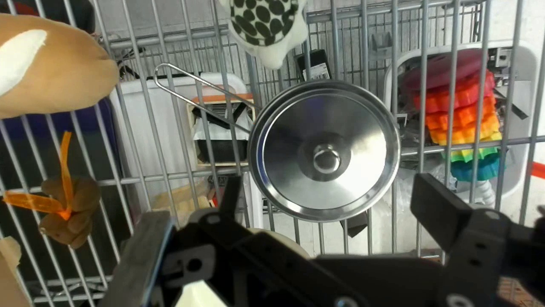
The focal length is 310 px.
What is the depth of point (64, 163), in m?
0.233
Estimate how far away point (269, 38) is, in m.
0.189
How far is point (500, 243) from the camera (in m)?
0.094
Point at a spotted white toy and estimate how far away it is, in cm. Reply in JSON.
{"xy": [264, 25], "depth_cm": 18.6}
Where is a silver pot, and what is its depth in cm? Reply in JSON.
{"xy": [293, 178], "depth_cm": 20.8}
